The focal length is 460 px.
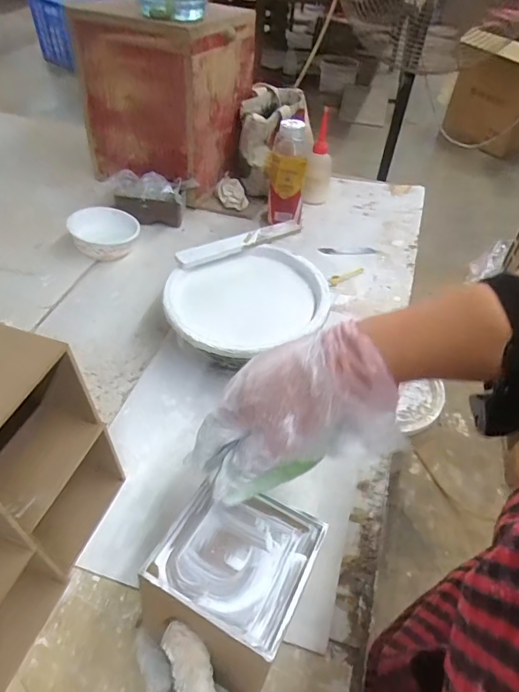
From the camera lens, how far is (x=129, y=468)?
52.3 cm

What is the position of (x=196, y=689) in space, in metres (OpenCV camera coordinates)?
(-0.044, 0.239, 0.319)

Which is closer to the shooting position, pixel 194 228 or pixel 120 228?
pixel 120 228

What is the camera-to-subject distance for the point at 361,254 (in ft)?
2.83

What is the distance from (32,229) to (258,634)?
81.1 centimetres

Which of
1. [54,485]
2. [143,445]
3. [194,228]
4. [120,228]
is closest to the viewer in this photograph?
[54,485]

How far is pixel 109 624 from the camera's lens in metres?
0.42

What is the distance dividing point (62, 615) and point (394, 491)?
1031mm

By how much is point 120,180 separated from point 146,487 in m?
0.60

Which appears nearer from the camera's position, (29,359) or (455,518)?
(29,359)

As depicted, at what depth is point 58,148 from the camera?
3.743 feet

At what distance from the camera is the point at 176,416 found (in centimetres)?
57.4

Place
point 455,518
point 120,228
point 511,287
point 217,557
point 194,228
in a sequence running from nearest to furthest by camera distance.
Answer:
point 511,287, point 217,557, point 120,228, point 194,228, point 455,518

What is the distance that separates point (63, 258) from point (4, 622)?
1.785 feet

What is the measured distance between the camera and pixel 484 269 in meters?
1.78

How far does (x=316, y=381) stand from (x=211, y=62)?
28.86 inches

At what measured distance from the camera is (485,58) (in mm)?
2337

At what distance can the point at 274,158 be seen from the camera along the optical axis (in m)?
0.82

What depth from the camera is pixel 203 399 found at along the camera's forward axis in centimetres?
59.2

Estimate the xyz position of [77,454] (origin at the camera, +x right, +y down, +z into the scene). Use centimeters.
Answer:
(-16.4, 9.7, 41.4)

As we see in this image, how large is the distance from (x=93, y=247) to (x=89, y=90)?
340mm

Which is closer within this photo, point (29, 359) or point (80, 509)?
point (29, 359)

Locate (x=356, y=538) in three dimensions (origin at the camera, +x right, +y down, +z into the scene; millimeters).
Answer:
(104, 205, 490)
